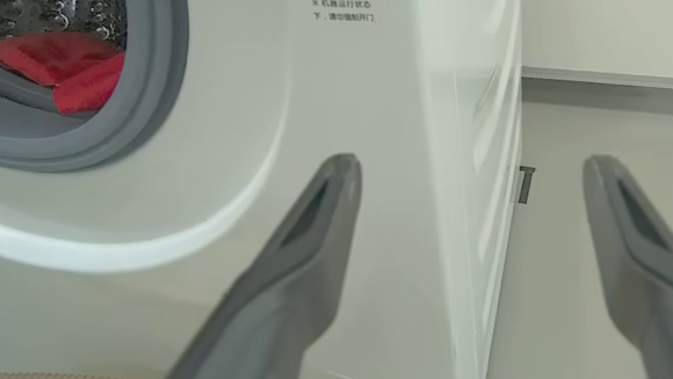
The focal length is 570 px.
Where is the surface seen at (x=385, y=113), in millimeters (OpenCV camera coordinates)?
(23, -36, 270)

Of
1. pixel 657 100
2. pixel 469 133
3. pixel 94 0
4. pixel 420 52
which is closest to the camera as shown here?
pixel 420 52

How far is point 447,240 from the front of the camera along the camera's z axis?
0.32 m

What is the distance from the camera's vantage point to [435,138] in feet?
0.90

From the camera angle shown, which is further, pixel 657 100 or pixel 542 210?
pixel 657 100

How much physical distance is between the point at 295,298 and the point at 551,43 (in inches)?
32.06

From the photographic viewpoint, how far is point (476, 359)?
0.45 m

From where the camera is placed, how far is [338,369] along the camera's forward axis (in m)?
0.43

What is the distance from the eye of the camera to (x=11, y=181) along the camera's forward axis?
441 mm

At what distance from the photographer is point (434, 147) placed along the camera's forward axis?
277mm

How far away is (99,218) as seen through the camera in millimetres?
432

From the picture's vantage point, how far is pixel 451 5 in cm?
27.1

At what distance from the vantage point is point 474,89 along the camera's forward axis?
348mm

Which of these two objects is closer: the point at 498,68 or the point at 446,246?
the point at 446,246

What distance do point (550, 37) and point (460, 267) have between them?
22.08 inches

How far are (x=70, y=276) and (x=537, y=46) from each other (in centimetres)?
65.3

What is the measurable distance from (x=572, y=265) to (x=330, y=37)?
0.49m

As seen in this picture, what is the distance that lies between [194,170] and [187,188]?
0.02 metres

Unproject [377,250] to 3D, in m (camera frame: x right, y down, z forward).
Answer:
(0.024, 0.035, 0.335)

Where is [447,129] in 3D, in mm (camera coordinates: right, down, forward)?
(57, -31, 291)

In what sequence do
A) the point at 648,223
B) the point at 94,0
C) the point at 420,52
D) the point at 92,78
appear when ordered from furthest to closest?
the point at 94,0
the point at 92,78
the point at 420,52
the point at 648,223

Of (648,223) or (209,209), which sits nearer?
(648,223)
